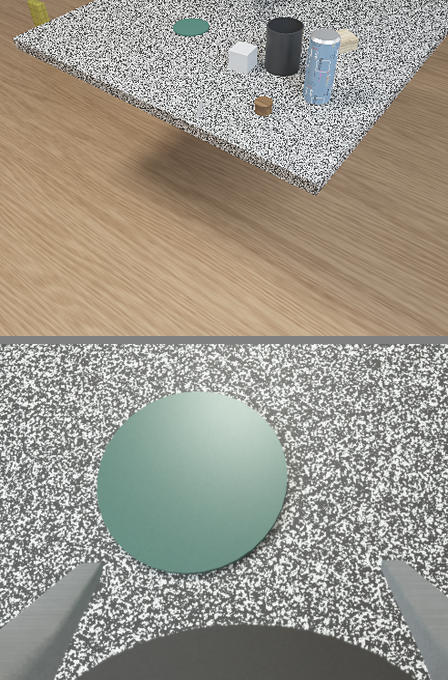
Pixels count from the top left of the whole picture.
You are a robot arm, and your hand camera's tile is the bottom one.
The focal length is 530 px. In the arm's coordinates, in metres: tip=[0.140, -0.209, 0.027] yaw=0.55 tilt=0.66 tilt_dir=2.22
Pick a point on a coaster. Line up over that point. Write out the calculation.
Coaster: at (192, 482)
Going straight down, the gripper lands at: (254, 591)
Gap right in the image ≈ -0.029 m
Gap up in the image ≈ 0.049 m
Image right, in the arm's axes = (cos(yaw), sin(yaw)) = (cos(0.55), sin(0.55)) = (0.853, 0.523)
Image up, in the arm's axes = (-sin(yaw), cos(yaw)) = (-0.523, 0.853)
Move = gap right × image right + gap up × image up = -0.029 × (0.853, 0.523) + 0.049 × (-0.523, 0.853) = (-0.050, 0.027) m
New position = tip + move = (0.140, -0.209) + (-0.050, 0.027) = (0.090, -0.182) m
Length of the move = √((-0.050)² + 0.027²) = 0.057 m
Lined up before the move (within 0.02 m)? 0.057 ≥ 0.02, so no
